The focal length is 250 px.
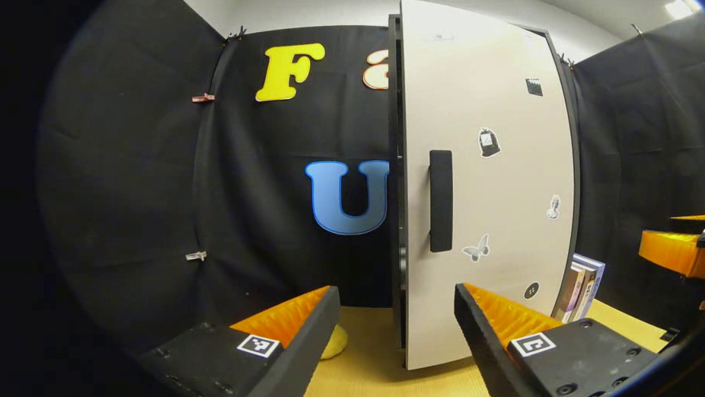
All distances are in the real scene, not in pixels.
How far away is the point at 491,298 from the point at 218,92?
111.7cm

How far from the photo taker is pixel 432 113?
0.29 m

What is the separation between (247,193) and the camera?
0.84 metres

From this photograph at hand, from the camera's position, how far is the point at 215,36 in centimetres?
73.6

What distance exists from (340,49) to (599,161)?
1321 millimetres

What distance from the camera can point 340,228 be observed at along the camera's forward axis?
82.8 centimetres

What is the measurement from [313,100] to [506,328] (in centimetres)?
91.1

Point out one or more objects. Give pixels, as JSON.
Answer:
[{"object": "wooden counter", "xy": [367, 383]}]

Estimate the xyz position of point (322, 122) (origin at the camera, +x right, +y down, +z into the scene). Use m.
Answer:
(-0.114, -0.302, 0.823)

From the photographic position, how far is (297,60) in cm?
83.4

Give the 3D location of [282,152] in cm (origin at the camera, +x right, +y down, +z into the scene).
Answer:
(-25.6, -18.1, 83.3)

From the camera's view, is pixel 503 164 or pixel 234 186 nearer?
pixel 503 164

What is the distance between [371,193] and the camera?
2.640 ft

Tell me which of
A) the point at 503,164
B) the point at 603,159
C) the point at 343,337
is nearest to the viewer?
the point at 503,164

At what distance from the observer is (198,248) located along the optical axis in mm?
795

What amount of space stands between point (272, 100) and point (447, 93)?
742 mm

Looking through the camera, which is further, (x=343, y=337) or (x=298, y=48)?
(x=298, y=48)

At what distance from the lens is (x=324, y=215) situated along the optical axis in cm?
82.9
